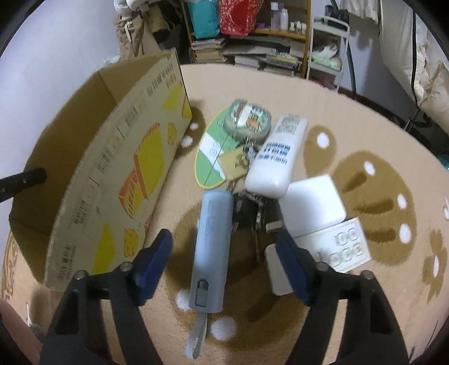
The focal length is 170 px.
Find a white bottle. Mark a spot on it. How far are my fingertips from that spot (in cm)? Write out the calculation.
Where the fingertips would meet: at (225, 234), depth ≈ 12.9 cm
White bottle: at (278, 157), depth ≈ 15.8 cm
Forward = object depth - fingertip depth = 15.8 - 12.9 = 2.9 cm
Right of the fingertips ≈ 5.1 cm
Down from the fingertips ≈ -6.4 cm
Straight-line distance = √(forward² + right² + down²) = √(2.9² + 5.1² + (-6.4)²) = 8.7 cm
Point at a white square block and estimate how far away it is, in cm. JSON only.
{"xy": [313, 206], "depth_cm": 14.2}
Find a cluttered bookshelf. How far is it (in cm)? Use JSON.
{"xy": [252, 42], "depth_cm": 74.3}
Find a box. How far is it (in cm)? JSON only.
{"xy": [112, 168], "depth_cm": 10.9}
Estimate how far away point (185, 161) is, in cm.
20.9
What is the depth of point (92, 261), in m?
0.09
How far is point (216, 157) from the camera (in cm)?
19.8
